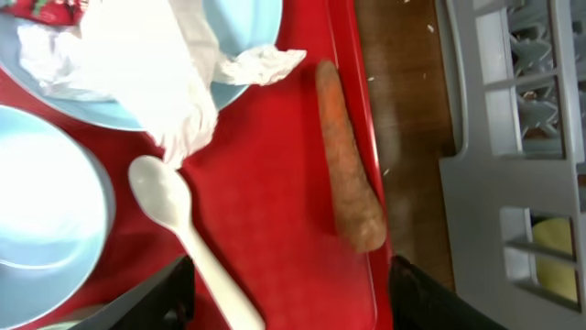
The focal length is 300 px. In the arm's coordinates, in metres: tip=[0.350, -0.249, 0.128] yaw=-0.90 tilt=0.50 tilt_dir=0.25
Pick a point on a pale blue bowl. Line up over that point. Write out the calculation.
Pale blue bowl: pixel (244, 19)
Going straight down, the gripper lands at: (254, 209)
Error right in the picture ~ -0.009 m
Error up in the picture ~ 0.138 m
Picture right, in the arm's axes = (cos(yaw), sin(yaw)) = (cos(-0.90), sin(-0.90)) = (0.622, -0.783)
Picture up, in the arm's axes = (-sin(yaw), cos(yaw)) = (0.783, 0.622)
Move = error right * picture right + error up * picture up = -0.009 * (0.622, -0.783) + 0.138 * (0.783, 0.622) = (0.102, 0.093) m
New position = tip + move = (0.350, -0.249) + (0.102, 0.093) = (0.452, -0.156) m
Length of the move = sqrt(0.102**2 + 0.093**2) = 0.138 m
Lined up already (within 0.02 m)? 0.138 >= 0.02, so no
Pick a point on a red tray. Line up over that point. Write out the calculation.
Red tray: pixel (314, 284)
Going straight down, the gripper lands at: (254, 209)
Error right in the picture ~ 0.049 m
Error up in the picture ~ -0.063 m
Picture right, in the arm's axes = (cos(yaw), sin(yaw)) = (cos(-0.90), sin(-0.90)) = (0.622, -0.783)
Picture up, in the arm's axes = (-sin(yaw), cos(yaw)) = (0.783, 0.622)
Move = error right * picture right + error up * picture up = 0.049 * (0.622, -0.783) + (-0.063) * (0.783, 0.622) = (-0.019, -0.078) m
New position = tip + move = (0.350, -0.249) + (-0.019, -0.078) = (0.331, -0.327) m
Length of the move = sqrt((-0.019)**2 + (-0.078)**2) = 0.080 m
Lined up already (within 0.02 m)? 0.080 >= 0.02, so no
